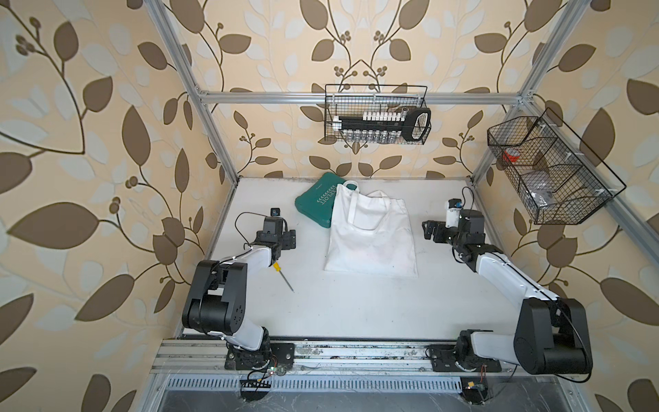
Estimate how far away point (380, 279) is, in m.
0.911
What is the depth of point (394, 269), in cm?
90.8
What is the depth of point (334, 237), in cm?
96.7
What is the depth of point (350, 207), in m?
1.016
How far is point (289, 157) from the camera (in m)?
1.162
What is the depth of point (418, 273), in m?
0.921
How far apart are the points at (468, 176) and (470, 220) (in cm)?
68.5
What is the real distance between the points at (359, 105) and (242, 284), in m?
0.740
